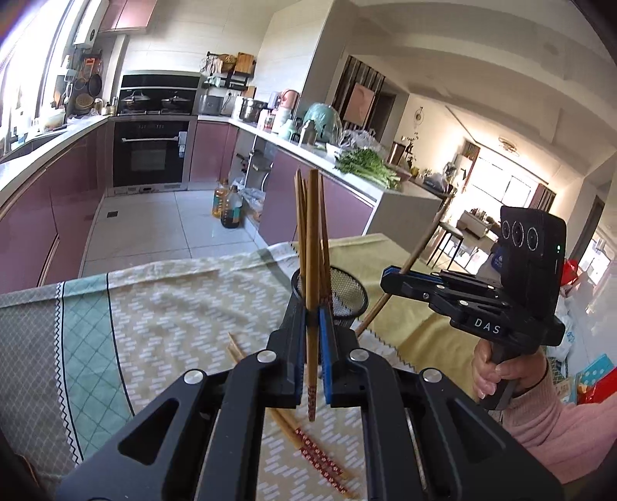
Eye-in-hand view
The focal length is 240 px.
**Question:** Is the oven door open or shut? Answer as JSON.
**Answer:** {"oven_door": "shut"}

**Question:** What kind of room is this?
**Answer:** A kitchen with a table

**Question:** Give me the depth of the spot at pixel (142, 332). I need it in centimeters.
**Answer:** 22 centimetres, roughly.

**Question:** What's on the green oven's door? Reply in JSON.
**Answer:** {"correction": "the oven is black, not green", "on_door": "a handle"}

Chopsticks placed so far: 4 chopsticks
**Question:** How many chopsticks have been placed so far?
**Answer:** 4 chopsticks

